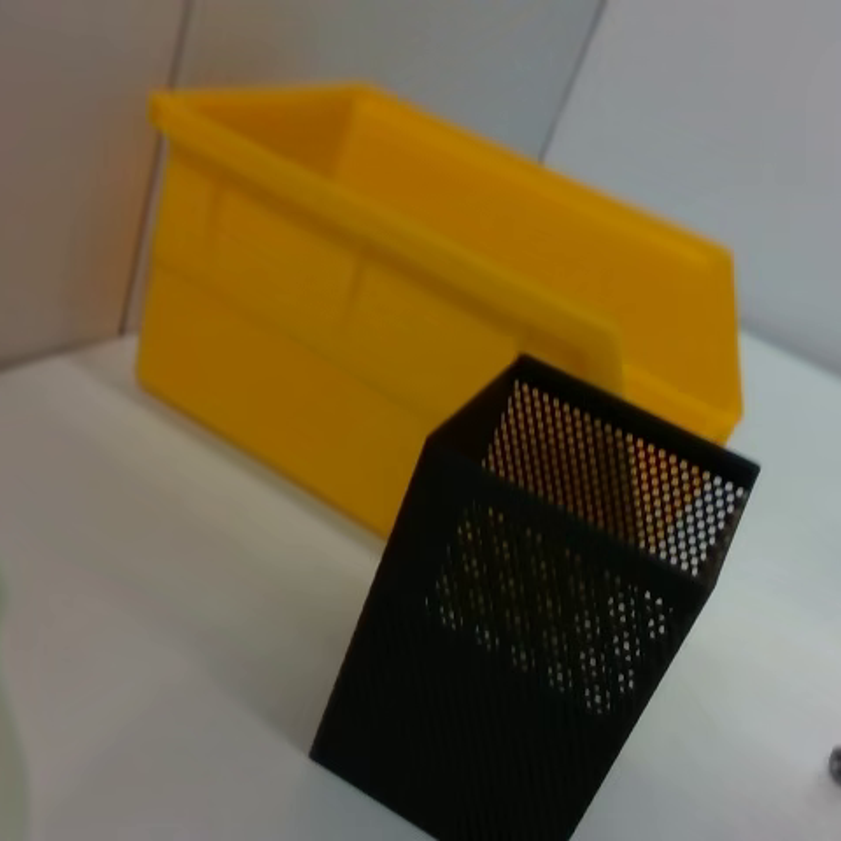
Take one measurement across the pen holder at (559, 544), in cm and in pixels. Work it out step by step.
Physical span ≈ 6.9 cm
Edges: (386, 550), (658, 681)
Span in the image = √((658 − 386)² + (681 − 550)²) = 302 px
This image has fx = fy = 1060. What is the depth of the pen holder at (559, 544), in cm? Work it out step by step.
Distance = focal length × physical span ÷ span in the image = 1060 × 6.9 ÷ 302 = 24.2 cm
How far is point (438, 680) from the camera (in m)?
0.27
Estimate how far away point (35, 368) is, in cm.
42.4
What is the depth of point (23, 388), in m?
0.41
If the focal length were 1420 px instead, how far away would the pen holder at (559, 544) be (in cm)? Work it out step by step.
Distance = focal length × physical span ÷ span in the image = 1420 × 6.9 ÷ 302 = 32.4 cm
